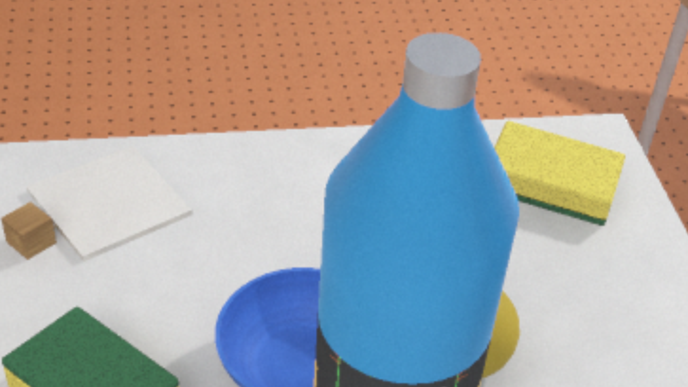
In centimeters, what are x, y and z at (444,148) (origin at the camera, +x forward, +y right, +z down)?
(43.4, 4.1, -1.8)

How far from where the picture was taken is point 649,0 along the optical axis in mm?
2704

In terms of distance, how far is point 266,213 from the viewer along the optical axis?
805mm

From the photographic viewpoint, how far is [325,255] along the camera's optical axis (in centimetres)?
48.8

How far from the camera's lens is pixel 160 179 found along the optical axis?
81.9cm

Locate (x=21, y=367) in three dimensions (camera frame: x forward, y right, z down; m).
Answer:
(0.646, -0.190, 0.103)

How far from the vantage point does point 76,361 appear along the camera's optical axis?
25.65 inches

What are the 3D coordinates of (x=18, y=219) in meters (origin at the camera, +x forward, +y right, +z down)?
(0.753, -0.222, 0.018)

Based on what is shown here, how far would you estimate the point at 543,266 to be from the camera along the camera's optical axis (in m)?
0.78

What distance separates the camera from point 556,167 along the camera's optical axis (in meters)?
0.82

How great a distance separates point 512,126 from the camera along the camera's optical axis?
860mm

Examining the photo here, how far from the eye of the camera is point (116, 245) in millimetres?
769
